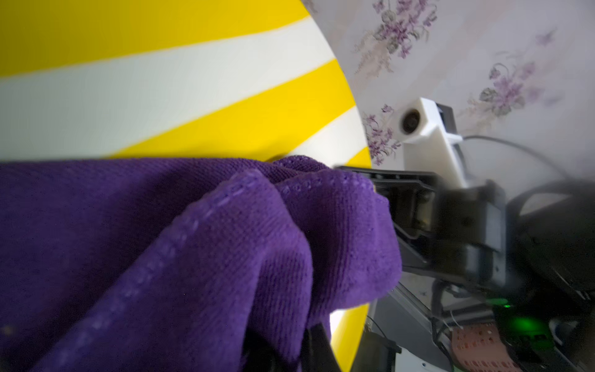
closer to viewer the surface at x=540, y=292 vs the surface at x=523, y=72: surface at x=540, y=292
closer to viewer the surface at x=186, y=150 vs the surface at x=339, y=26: surface at x=186, y=150
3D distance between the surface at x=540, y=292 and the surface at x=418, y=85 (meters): 0.398
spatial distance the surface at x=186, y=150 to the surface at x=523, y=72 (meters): 0.550
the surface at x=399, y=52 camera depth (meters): 0.436
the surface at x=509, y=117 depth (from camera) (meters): 0.395
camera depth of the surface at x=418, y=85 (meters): 0.445
